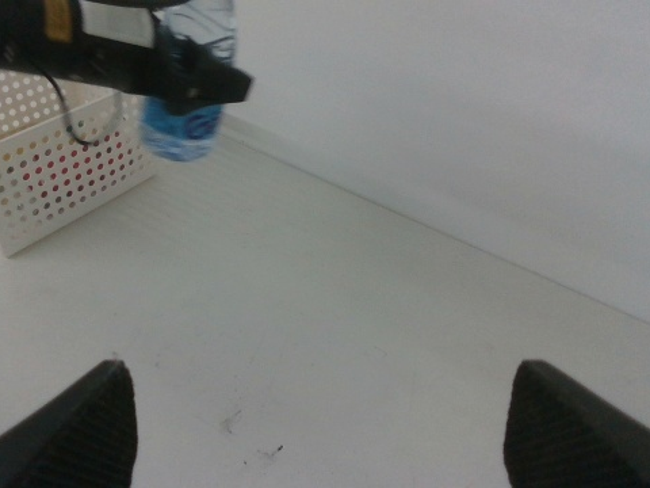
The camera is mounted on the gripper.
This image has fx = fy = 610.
Query: How far forward, along the gripper's axis, is the bottle at pixel [176, 134] from the tips of the jaws? No need to be exact.
Result: around 357 millimetres
Query: Left/right offset of the bottle at pixel [176, 134] with respect to the end effector? No need to be exact.
Result: left by 91 millimetres
